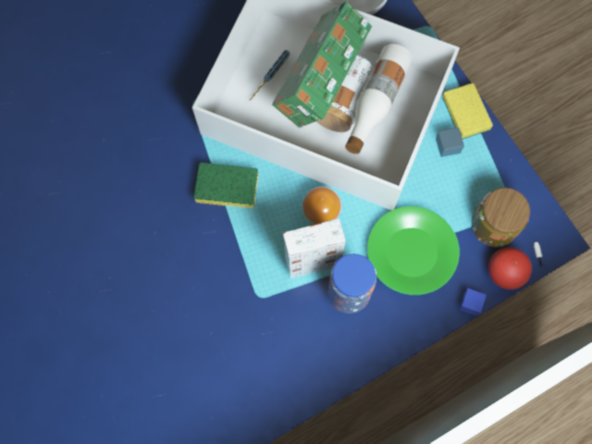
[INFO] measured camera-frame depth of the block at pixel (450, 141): 1.46 metres.
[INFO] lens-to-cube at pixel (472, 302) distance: 1.38 metres.
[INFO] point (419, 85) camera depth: 1.54 metres.
